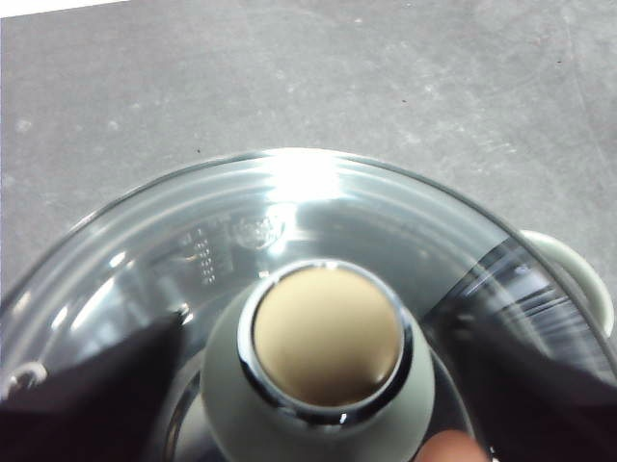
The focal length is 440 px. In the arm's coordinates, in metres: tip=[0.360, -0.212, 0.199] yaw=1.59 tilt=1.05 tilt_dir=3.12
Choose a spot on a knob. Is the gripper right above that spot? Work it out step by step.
Knob: pixel (326, 336)
Where the gripper would land: (319, 336)
Gap right in the picture: about 0.001 m
Gap up in the picture: about -0.007 m
Picture right, in the arm's axes = (cos(yaw), sin(yaw)) = (cos(1.59), sin(1.59)) = (-0.019, 1.000)
Picture up, in the arm's axes = (-sin(yaw), cos(yaw)) = (-1.000, -0.019)
Move = gap right * picture right + gap up * picture up = 0.001 * (-0.019, 1.000) + (-0.007) * (-1.000, -0.019) = (0.007, 0.001) m
Goal = tip + move = (0.360, -0.212) + (0.007, 0.001) = (0.367, -0.211) m
Distance to move = sqrt(0.007^2 + 0.001^2) = 0.007 m
Lined up (within 0.02 m)? 0.007 < 0.02, so yes
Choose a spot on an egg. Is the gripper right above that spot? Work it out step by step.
Egg: pixel (452, 447)
Where the gripper would land: (319, 336)
Gap right in the picture: about 0.069 m
Gap up in the picture: about -0.003 m
Picture right, in the arm's axes = (cos(yaw), sin(yaw)) = (cos(1.59), sin(1.59)) = (-0.019, 1.000)
Picture up, in the arm's axes = (-sin(yaw), cos(yaw)) = (-1.000, -0.019)
Move = gap right * picture right + gap up * picture up = 0.069 * (-0.019, 1.000) + (-0.003) * (-1.000, -0.019) = (0.002, 0.069) m
Goal = tip + move = (0.360, -0.212) + (0.002, 0.069) = (0.362, -0.143) m
Distance to move = sqrt(0.002^2 + 0.069^2) = 0.069 m
Lined up (within 0.02 m)? 0.069 >= 0.02, so no
